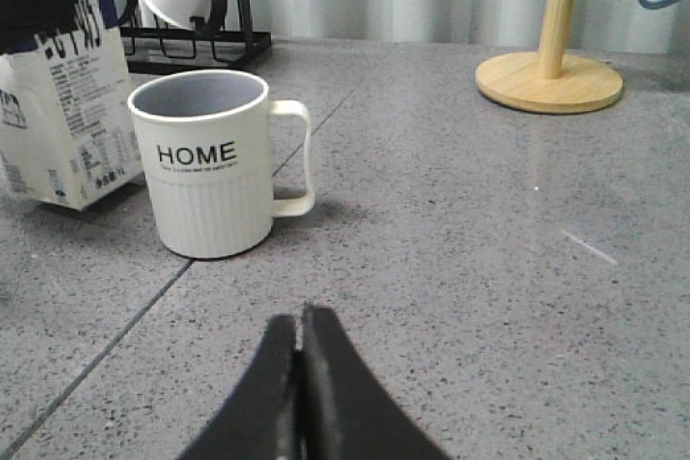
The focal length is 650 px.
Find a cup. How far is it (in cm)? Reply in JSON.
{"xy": [201, 120], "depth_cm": 35.1}
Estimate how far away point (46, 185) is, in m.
0.433
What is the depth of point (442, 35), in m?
0.766
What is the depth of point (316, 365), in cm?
9.2
